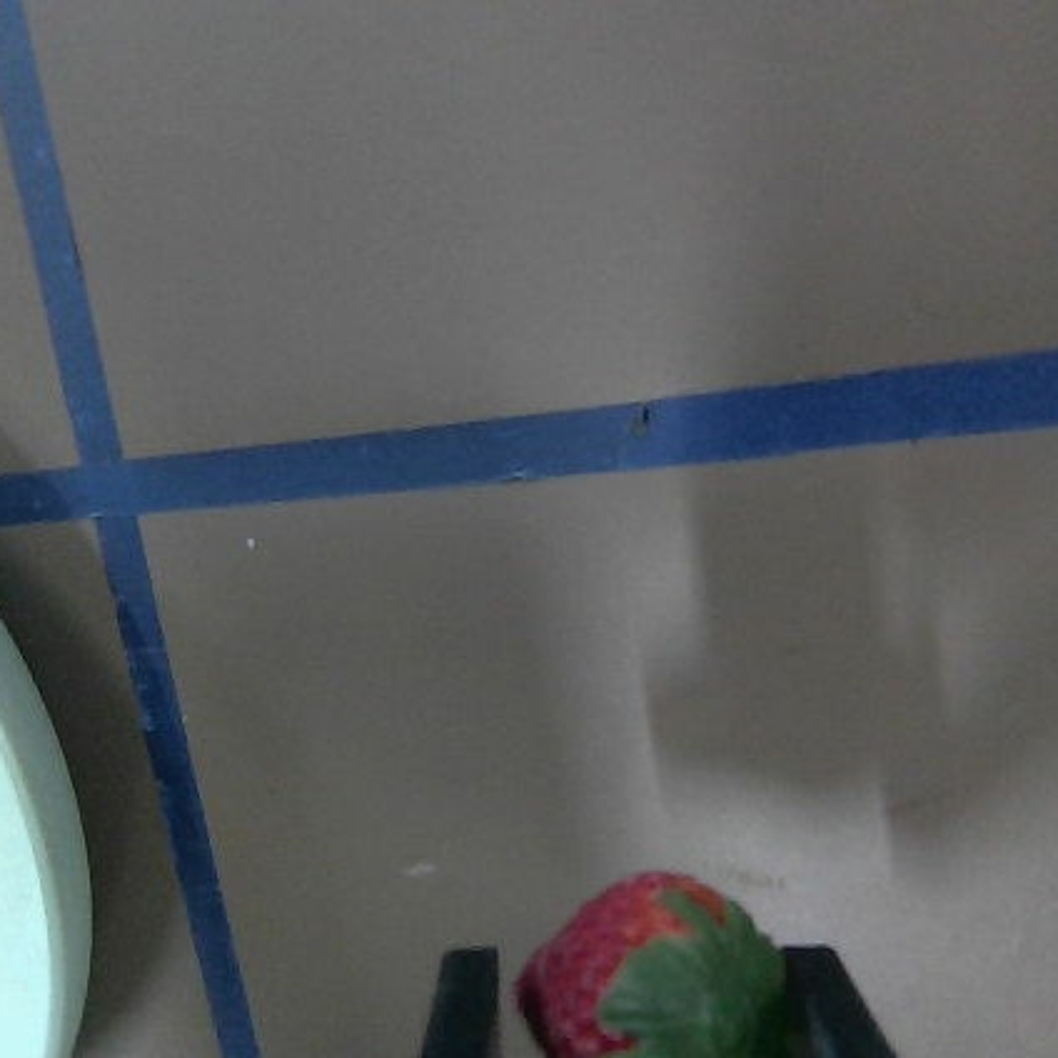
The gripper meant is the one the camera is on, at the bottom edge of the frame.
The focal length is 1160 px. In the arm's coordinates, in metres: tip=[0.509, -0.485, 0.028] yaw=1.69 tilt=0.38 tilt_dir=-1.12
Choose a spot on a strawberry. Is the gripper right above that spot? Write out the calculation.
Strawberry: at (655, 999)
Spot straight below the gripper: (637, 1020)
Gap right in the picture ~ 0.008 m
Gap up in the picture ~ 0.016 m
Picture right, in the arm's axes = (cos(yaw), sin(yaw)) = (cos(1.69), sin(1.69)) = (-0.119, 0.993)
Picture up, in the arm's axes = (-sin(yaw), cos(yaw)) = (-0.993, -0.119)
Move = gap right * picture right + gap up * picture up = 0.008 * (-0.119, 0.993) + 0.016 * (-0.993, -0.119) = (-0.017, 0.006) m
New position = tip + move = (0.509, -0.485) + (-0.017, 0.006) = (0.492, -0.479) m
Distance to move = sqrt((-0.017)**2 + 0.006**2) = 0.018 m
Lined up (within 0.02 m)? 0.018 < 0.02, so yes
